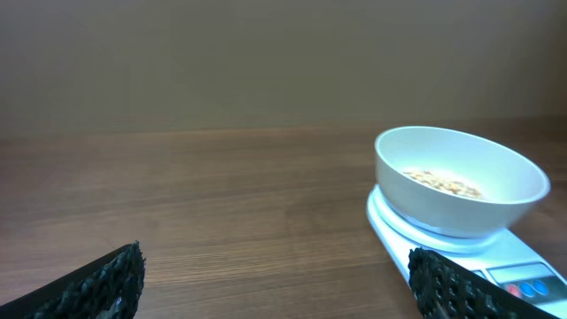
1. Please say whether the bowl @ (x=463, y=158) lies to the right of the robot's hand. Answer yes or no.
yes
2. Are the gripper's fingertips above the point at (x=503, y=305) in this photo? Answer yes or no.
yes
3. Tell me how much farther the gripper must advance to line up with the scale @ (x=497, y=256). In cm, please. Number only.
15.2
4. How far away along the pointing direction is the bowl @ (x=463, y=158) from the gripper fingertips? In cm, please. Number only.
26.7
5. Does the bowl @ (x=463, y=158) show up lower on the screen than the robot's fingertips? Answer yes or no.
no
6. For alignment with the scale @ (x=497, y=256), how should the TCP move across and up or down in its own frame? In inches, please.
8.8 right, 5.8 down
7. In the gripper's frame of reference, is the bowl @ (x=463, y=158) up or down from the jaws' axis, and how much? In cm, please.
9.0 down
